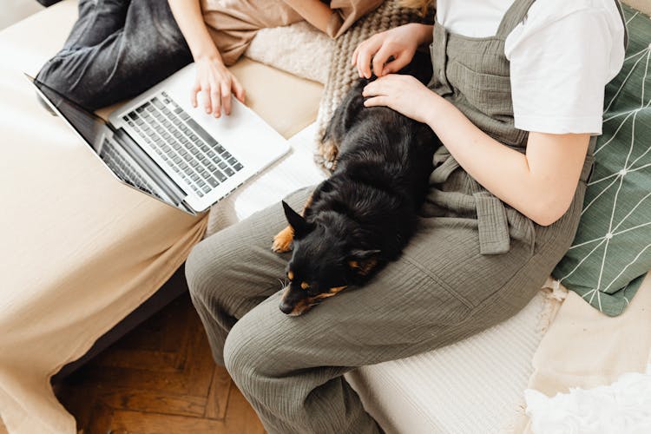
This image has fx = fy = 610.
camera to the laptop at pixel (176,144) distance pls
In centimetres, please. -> 88.3 cm
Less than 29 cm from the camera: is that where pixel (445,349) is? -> No
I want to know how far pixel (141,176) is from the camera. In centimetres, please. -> 85.7 cm
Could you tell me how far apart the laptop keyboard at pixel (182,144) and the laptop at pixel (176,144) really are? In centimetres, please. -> 0.9 cm
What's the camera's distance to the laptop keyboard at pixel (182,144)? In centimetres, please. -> 88.2 cm
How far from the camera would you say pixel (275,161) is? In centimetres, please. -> 88.3 cm
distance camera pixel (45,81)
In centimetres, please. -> 91.8 cm
